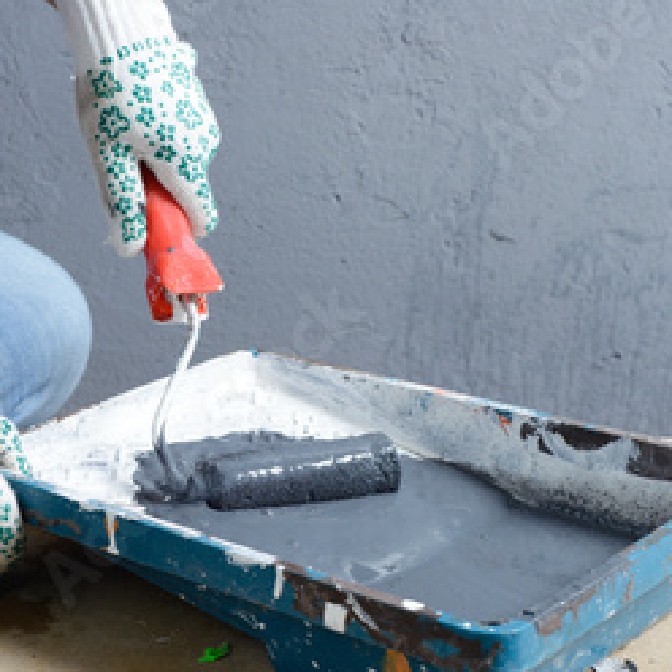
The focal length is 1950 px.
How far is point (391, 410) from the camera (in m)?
1.137
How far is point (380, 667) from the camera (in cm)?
88.8
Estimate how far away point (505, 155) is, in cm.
149.2
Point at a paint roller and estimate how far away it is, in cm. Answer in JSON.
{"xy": [231, 467], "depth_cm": 104.0}
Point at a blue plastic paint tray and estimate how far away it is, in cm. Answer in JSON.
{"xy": [405, 556], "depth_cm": 100.0}
